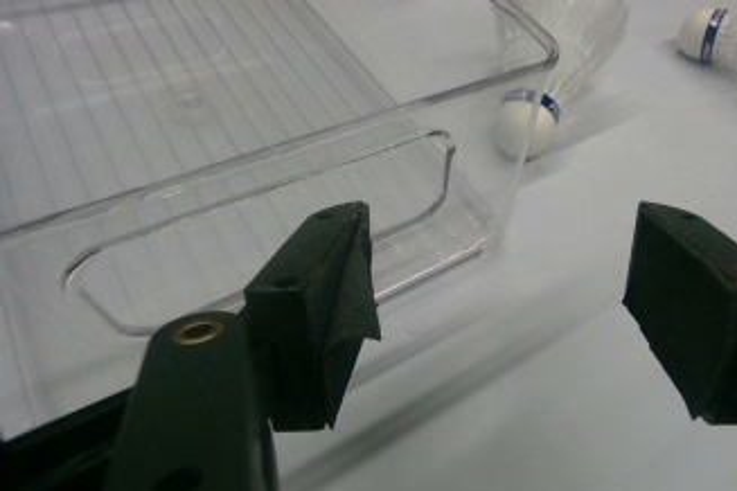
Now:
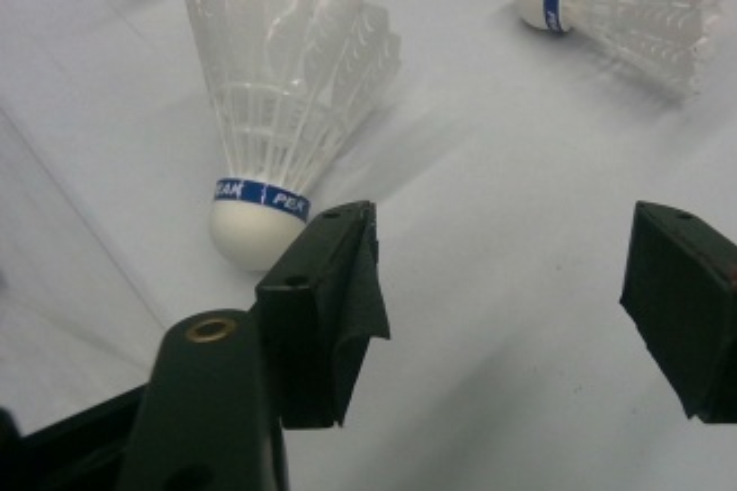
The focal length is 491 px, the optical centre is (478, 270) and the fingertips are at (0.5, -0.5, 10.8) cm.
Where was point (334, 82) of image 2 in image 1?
[595, 44]
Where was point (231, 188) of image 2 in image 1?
[520, 93]
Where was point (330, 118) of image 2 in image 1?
[585, 67]
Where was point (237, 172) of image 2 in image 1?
[526, 85]
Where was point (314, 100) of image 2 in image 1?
[582, 53]
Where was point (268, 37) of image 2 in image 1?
[569, 6]
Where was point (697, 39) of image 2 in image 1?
out of view
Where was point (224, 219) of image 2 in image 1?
[509, 115]
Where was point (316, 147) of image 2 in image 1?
[574, 81]
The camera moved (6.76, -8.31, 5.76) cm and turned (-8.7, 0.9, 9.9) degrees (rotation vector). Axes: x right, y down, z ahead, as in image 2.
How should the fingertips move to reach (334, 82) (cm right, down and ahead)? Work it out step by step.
Match in image 1: (595, 44)
Lens distortion: small
Without the rotation = (595, 44) rotated by (8.7, -0.9, -9.9) degrees = (546, -71)
Shift in x = 546 - 334 = 212 px
Pixels from centre = 546 - 478 = 68 px
Depth = (focal length · move right - pixels from centre · move ahead) / shift = (491 · 6.76 - 68 · 5.76) / 212 = (3319.16 - 391.68) / 212 = 2927.48 / 212 = 13.8 cm
Right of the camera = (x - centre x) · depth / focal length = (334 - 478) · 13.8 / 491 = -4.0 cm
Down from the camera = (y - centre y) · depth / focal length = (82 - 270) · 13.8 / 491 = -5.3 cm
From the fingertips = (right, down, depth) - fingertips = (-4.0, -5.3, 13.8) - (0.5, -0.5, 10.8) = (-4.5, -4.8, 3.0) cm
If I closed now, would that point be between the fingertips? no
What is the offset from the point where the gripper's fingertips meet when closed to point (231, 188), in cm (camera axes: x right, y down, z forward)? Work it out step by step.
Match in image 1: (520, 93)
Lens distortion: small
Without the rotation = (520, 93) rotated by (8.7, -0.9, -9.9) degrees = (475, -1)
Shift in x = 475 - 231 = 244 px
Pixels from centre = 475 - 478 = -3 px
Depth = (focal length · move right - pixels from centre · move ahead) / shift = (491 · 6.76 - (-3) · 5.76) / 244 = (3319.16 - (-17.28)) / 244 = 3336.44 / 244 = 13.7 cm
Right of the camera = (x - centre x) · depth / focal length = (231 - 478) · 13.7 / 491 = -6.9 cm
Down from the camera = (y - centre y) · depth / focal length = (188 - 270) · 13.7 / 491 = -2.3 cm
From the fingertips = (right, down, depth) - fingertips = (-6.9, -2.3, 13.7) - (0.5, -0.5, 10.8) = (-7.4, -1.8, 2.9) cm
If I closed now, would that point be between the fingertips? no
